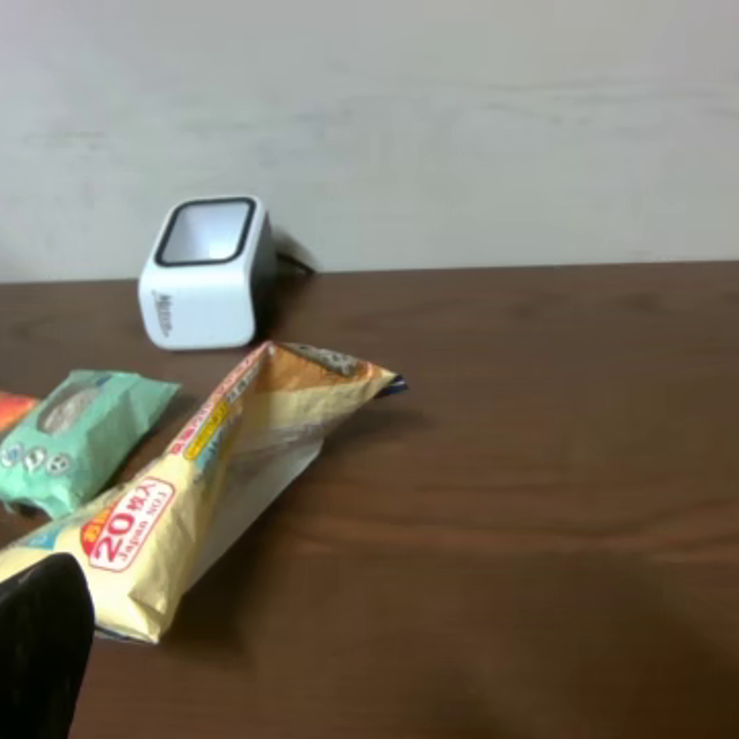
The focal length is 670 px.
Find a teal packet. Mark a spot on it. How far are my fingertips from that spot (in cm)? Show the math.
Where the fingertips would meet: at (414, 611), depth: about 9.5 cm
Teal packet: at (56, 458), depth: about 36.1 cm
Forward = object depth - fingertip depth = 36.1 - 9.5 = 26.6 cm
Right of the fingertips: about -19.6 cm
Down from the fingertips: about 1.5 cm
Total distance = sqrt(forward^2 + right^2 + down^2) = sqrt(26.6^2 + (-19.6)^2 + 1.5^2) = 33.1 cm
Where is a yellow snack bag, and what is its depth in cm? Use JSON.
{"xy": [157, 530], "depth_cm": 24.9}
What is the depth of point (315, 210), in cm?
60.9
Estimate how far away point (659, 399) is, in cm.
41.4
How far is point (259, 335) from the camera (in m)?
0.53
